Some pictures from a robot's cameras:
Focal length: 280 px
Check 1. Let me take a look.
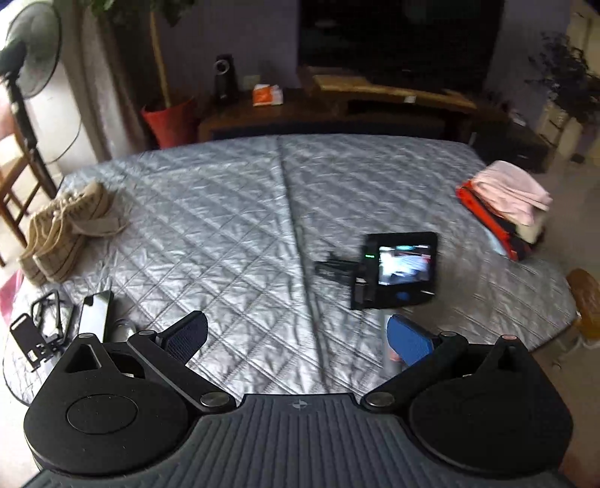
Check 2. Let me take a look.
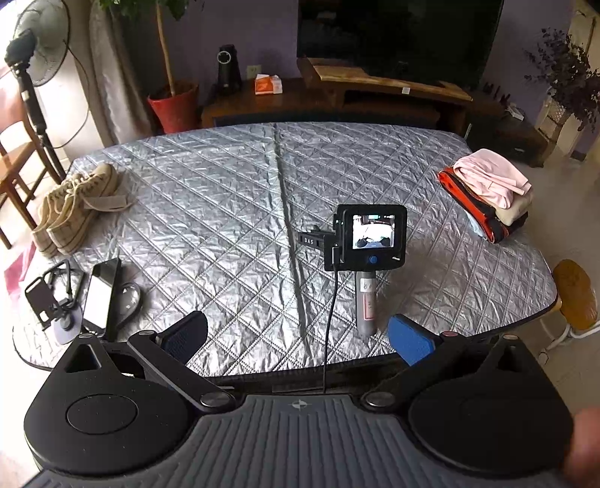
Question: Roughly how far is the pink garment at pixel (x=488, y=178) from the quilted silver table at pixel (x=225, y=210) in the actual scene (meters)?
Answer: 0.562

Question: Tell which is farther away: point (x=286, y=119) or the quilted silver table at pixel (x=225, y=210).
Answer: point (x=286, y=119)

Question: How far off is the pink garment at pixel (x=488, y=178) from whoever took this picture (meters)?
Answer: 0.481

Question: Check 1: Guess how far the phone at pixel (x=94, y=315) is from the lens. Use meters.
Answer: 0.378

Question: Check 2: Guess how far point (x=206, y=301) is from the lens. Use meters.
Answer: 0.443

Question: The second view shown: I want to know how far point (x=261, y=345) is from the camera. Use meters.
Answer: 0.406

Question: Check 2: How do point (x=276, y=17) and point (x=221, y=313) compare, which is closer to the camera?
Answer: point (x=221, y=313)

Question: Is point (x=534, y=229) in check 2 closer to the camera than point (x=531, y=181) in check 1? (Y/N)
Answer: N.

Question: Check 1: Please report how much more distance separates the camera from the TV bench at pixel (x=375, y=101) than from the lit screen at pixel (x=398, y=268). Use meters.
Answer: 0.849

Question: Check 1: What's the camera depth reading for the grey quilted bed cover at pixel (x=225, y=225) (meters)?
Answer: 0.526

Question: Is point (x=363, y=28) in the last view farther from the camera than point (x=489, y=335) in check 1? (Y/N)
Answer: Y.

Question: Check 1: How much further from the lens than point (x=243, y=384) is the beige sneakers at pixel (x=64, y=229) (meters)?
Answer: 0.081

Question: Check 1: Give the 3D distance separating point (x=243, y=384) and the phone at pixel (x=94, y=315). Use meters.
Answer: 0.286

